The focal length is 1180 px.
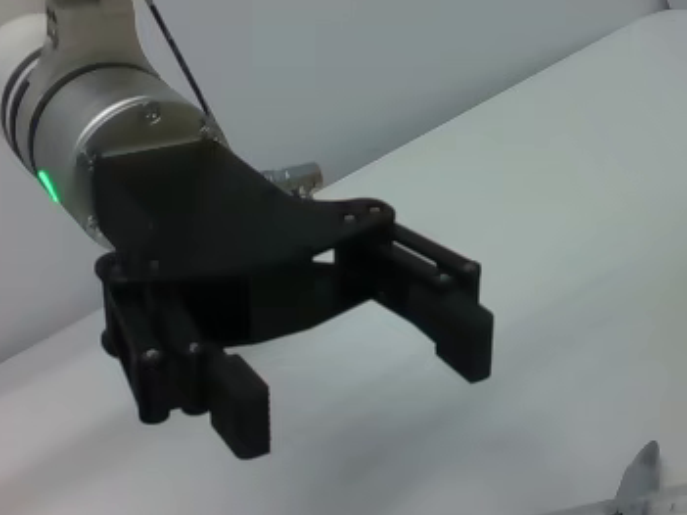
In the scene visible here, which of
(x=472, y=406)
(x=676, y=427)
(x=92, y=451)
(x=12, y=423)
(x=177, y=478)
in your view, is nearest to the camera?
(x=676, y=427)

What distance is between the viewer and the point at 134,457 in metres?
0.613

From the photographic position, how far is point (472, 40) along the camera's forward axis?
0.889 metres

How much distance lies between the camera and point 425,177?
0.796 meters

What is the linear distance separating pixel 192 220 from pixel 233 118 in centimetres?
53.3

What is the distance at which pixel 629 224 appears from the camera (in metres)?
0.591

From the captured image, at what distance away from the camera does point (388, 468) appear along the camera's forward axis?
1.613 ft

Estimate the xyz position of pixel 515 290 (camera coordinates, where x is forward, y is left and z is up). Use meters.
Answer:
(0.584, -0.085, -0.017)

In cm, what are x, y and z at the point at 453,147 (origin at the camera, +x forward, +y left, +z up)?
(82.6, -7.7, 7.7)

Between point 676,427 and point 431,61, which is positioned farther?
point 431,61

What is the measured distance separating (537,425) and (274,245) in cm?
17.5

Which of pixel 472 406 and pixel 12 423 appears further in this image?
pixel 12 423

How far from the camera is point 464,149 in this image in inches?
31.85

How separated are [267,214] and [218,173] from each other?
0.101ft

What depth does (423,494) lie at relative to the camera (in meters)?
0.463

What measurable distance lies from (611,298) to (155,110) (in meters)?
0.236

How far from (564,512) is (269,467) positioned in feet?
0.552

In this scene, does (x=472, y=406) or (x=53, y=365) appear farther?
(x=53, y=365)

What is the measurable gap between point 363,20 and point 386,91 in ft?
0.184

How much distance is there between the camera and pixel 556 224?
63.1cm

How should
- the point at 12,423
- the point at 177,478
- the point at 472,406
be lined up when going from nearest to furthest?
1. the point at 472,406
2. the point at 177,478
3. the point at 12,423

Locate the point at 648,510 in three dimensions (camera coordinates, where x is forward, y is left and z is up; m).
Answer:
(0.392, -0.101, -0.084)

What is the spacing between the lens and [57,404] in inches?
28.40
